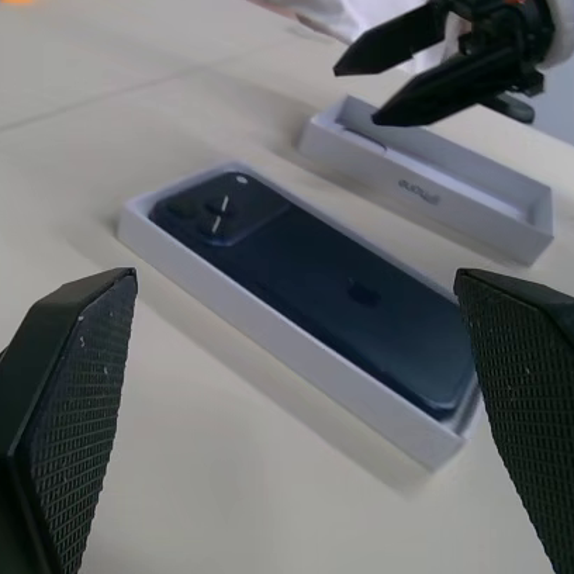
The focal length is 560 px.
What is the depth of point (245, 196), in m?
0.278
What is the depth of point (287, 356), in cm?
22.3
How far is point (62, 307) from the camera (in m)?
0.077
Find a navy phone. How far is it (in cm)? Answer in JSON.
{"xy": [376, 314], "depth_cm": 23.3}
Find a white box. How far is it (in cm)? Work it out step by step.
Position in the image: (469, 208)
Edges: (312, 118), (552, 233)
Size in the image = sqrt((552 - 312)**2 + (233 - 118)**2) = 266 px
Actual size ~ 18.0 cm
Depth = focal length * actual size / size in the image = 560 * 18.0 / 266 = 37.9 cm
